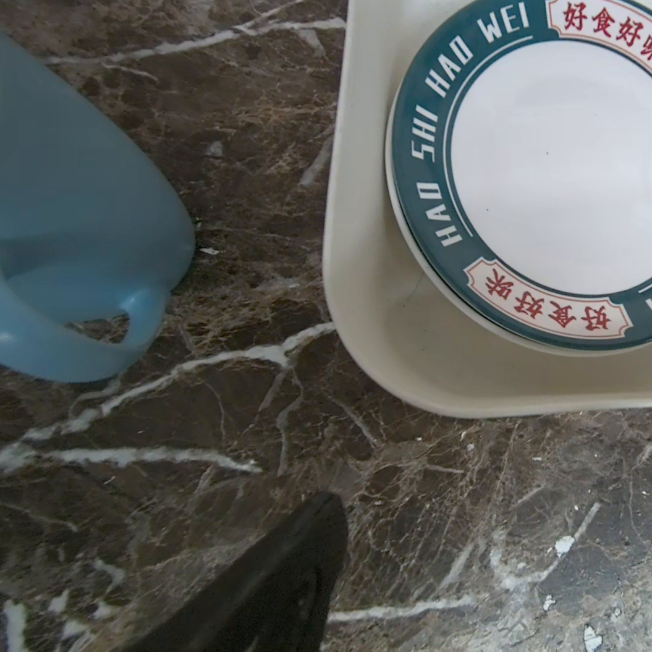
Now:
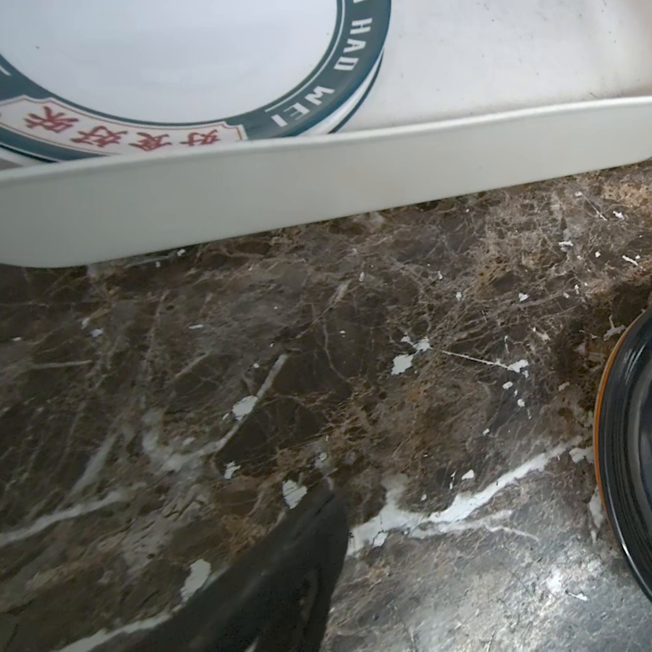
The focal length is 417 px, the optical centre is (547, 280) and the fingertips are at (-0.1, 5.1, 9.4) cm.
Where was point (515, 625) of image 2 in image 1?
out of view
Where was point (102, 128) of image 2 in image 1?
[528, 294]
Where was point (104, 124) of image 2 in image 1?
[529, 290]
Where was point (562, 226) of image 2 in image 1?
out of view
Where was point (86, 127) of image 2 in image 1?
[519, 292]
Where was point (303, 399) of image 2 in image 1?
[607, 551]
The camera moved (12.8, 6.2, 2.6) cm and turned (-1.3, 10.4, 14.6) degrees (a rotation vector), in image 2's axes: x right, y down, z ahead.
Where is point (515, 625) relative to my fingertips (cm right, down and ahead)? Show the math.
Match in image 1: out of view, so can't triangulate
Estimated depth ≈ 18.3 cm
Right of the camera ≈ -1.4 cm
Down from the camera ≈ 14.2 cm
Offset = (right, down, depth) - fingertips = (-1.4, 14.2, 18.3) - (-0.1, 5.1, 9.4) = (-1.3, 9.1, 8.9) cm
Between the fingers? no
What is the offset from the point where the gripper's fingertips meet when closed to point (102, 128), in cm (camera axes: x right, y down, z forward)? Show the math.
Match in image 1: (528, 294)
Lens distortion: small
Without the rotation = (528, 294) rotated by (1.3, -10.4, -14.6) degrees = (455, 299)
Shift in x = 455 - 102 = 353 px
Pixels from centre = 455 - 547 = -92 px
Depth = (focal length · move right - pixels from centre · move ahead) / shift = (417 · 12.8 - (-92) · 2.6) / 353 = (5337.6 - (-239.2)) / 353 = 5576.8 / 353 = 15.8 cm
Right of the camera ≈ -16.9 cm
Down from the camera ≈ -5.4 cm
Offset = (right, down, depth) - fingertips = (-16.9, -5.4, 15.8) - (-0.1, 5.1, 9.4) = (-16.8, -10.5, 6.4) cm
Between the fingers? no
